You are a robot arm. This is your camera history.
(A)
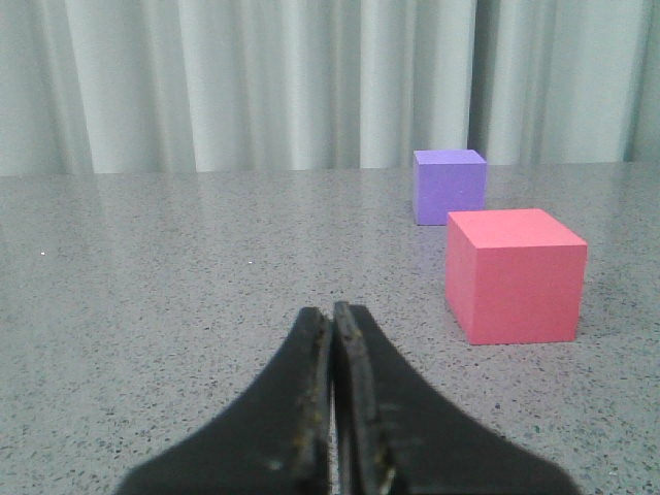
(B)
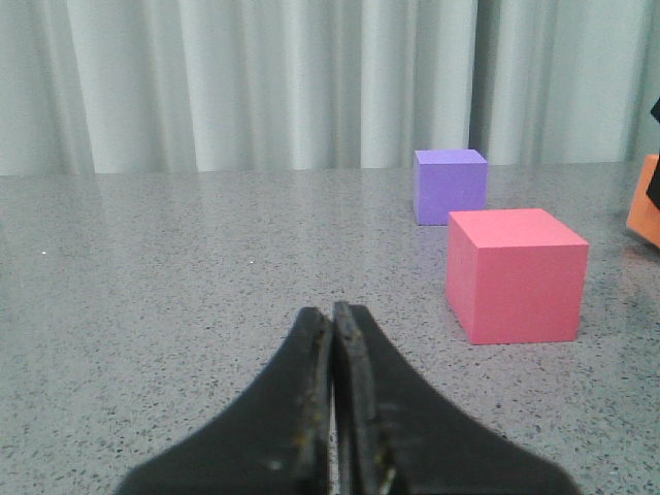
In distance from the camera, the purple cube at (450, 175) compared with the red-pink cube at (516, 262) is farther.
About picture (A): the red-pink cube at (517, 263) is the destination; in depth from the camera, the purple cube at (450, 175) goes closer
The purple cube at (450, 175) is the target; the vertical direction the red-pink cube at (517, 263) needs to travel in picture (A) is up.
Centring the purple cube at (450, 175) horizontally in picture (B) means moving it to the left.
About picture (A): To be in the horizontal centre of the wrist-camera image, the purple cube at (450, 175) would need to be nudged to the left.
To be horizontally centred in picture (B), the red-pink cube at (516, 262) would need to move left.
